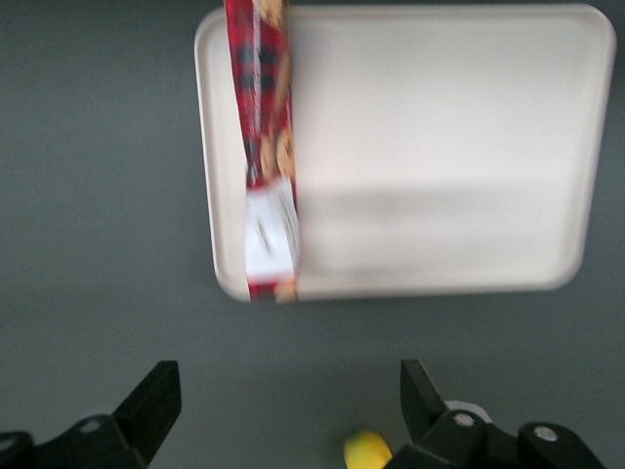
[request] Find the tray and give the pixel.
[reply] (440,146)
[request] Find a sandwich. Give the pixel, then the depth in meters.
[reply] I can't spot any sandwich.
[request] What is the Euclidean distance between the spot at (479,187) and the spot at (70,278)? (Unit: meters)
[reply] Approx. 0.41 m.
